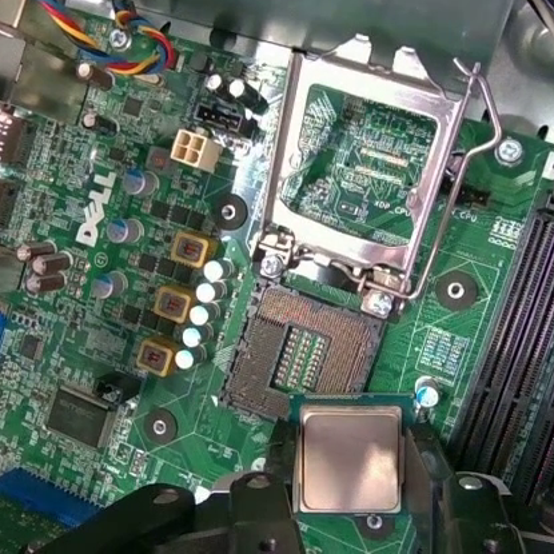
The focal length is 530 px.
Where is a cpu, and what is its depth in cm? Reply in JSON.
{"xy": [350, 455], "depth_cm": 15.4}
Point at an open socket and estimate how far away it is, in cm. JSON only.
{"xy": [305, 361], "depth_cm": 16.5}
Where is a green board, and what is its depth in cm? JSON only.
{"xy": [95, 315], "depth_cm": 18.1}
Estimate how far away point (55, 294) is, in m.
0.184
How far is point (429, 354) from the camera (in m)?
0.160
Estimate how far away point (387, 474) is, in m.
0.154
